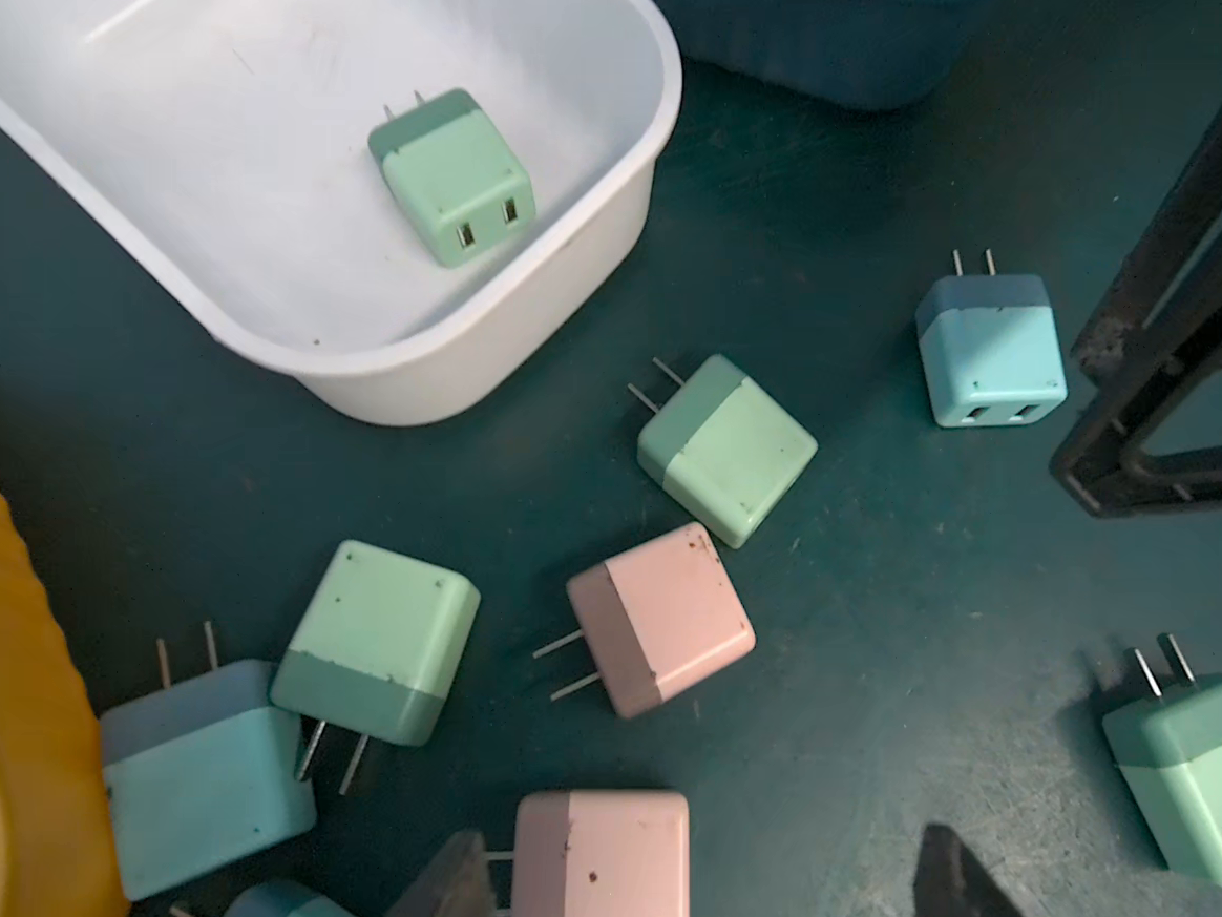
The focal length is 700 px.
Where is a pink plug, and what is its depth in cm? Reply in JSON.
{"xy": [595, 886], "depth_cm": 17.8}
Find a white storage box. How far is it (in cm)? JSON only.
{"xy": [466, 389], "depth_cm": 21.9}
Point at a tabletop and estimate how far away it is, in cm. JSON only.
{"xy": [907, 628], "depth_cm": 22.7}
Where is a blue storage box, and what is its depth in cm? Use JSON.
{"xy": [797, 40], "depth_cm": 27.0}
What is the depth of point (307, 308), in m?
0.244
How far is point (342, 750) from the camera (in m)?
0.204
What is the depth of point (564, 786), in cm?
20.6
